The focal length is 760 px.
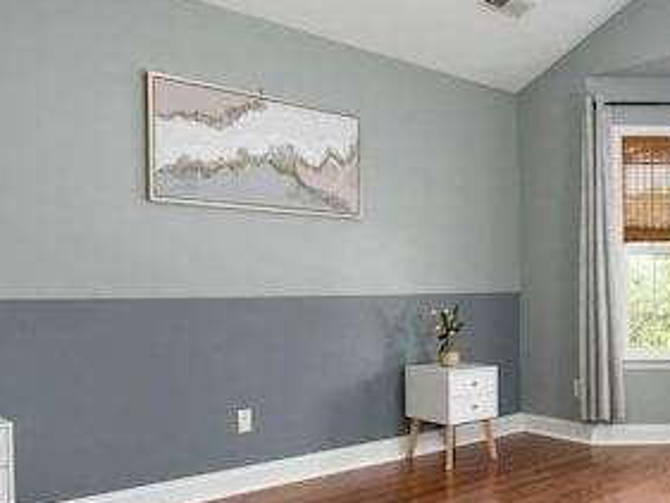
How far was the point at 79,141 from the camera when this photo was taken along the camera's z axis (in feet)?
12.4

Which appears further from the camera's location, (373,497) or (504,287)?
(504,287)

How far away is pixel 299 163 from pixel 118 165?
1.00 metres

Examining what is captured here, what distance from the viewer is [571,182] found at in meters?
5.19

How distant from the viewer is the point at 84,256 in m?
3.77

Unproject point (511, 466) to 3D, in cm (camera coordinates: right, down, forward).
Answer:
(108, 132, 444)

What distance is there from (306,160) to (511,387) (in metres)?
2.30

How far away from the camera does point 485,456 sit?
4.74m

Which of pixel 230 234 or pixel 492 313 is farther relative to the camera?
pixel 492 313

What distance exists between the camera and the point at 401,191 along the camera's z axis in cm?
494

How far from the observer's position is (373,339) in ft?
15.5

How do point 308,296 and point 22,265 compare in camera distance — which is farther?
point 308,296

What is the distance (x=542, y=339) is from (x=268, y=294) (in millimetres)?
2152

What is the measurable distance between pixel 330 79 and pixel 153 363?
75.8 inches

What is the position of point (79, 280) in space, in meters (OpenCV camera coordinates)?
(-1.13, 0.15, 3.75)

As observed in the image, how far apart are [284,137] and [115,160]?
936mm

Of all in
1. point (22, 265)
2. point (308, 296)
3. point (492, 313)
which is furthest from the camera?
point (492, 313)

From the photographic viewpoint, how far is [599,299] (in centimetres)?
485

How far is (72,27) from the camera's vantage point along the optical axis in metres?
3.81

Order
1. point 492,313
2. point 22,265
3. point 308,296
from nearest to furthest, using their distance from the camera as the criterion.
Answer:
point 22,265 < point 308,296 < point 492,313

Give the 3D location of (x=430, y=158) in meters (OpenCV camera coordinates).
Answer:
(0.66, -0.61, 5.09)

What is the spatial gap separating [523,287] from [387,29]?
2092 mm

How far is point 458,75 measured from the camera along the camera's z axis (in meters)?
5.25
